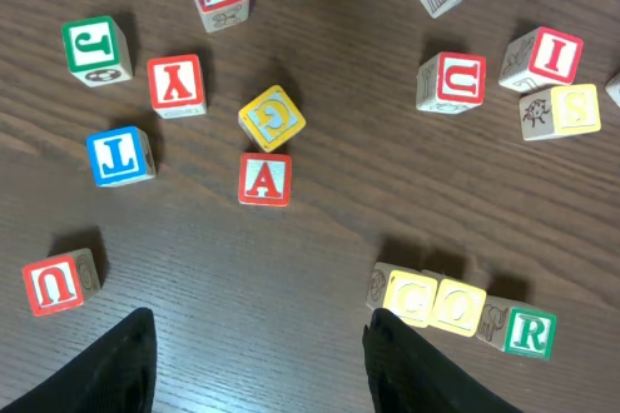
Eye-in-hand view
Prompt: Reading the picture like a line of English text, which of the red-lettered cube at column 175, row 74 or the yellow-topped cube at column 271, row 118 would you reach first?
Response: The red-lettered cube.

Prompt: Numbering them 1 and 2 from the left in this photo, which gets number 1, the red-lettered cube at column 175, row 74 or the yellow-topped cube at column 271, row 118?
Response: The red-lettered cube.

